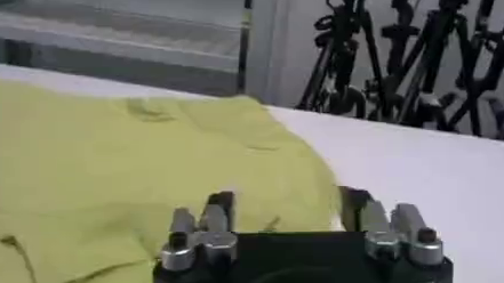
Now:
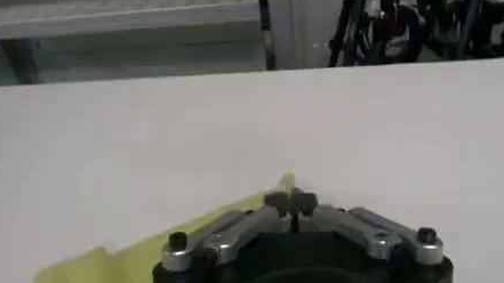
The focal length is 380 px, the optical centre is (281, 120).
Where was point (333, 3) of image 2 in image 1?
[303, 78]
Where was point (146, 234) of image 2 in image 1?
[130, 163]
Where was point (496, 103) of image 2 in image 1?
[365, 144]
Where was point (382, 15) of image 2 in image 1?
[334, 92]
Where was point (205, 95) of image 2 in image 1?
[182, 104]
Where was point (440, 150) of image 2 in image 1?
[319, 159]
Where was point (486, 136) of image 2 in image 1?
[349, 158]
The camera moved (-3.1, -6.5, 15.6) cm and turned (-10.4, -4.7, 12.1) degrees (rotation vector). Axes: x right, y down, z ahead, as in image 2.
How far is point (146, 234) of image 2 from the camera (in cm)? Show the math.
In image 1: (130, 163)
Lens distortion: small
Without the rotation = (130, 163) rotated by (10.4, 4.7, -12.1) degrees = (171, 120)
Parallax in y = 120 - 234 = -114 px
Pixels from centre = 120 - 120 = 0 px
Depth = (focal length * move down - pixels from centre * move ahead) / parallax = (380 * (-6.5) - 0 * 15.6) / (-114) = (-2470 - 0) / (-114) = -2470 / (-114) = 21.7 cm
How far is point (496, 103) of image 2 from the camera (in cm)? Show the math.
In image 1: (365, 144)
Lens distortion: small
Without the rotation = (365, 144) rotated by (10.4, 4.7, -12.1) degrees = (395, 53)
Parallax in x = 395 - 496 = -101 px
Pixels from centre = 395 - 281 = 114 px
Depth = (focal length * move right - pixels from centre * move ahead) / parallax = (380 * (-3.1) - 114 * 15.6) / (-101) = (-1178 - 1778.4) / (-101) = -2956.4 / (-101) = 29.3 cm
